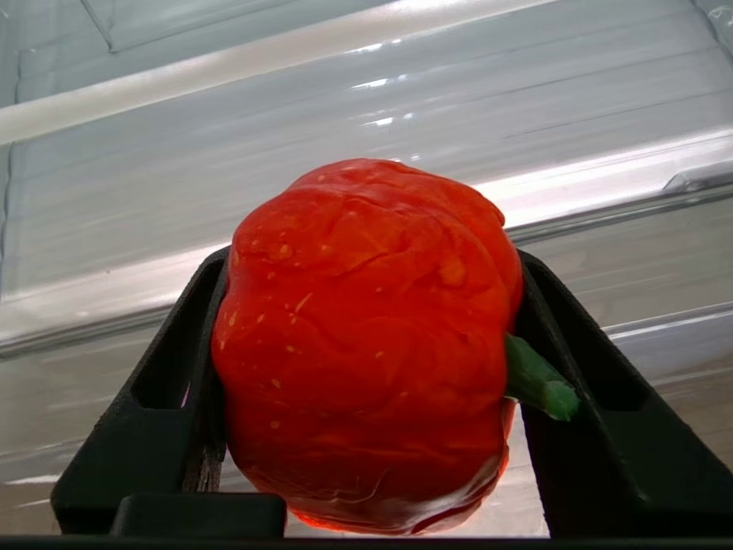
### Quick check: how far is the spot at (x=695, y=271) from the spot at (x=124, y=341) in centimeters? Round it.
31 cm

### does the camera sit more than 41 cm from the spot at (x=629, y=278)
no

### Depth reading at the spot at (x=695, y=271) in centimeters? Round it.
27 cm

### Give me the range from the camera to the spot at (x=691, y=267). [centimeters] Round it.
27 cm

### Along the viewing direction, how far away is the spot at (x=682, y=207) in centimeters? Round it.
28 cm

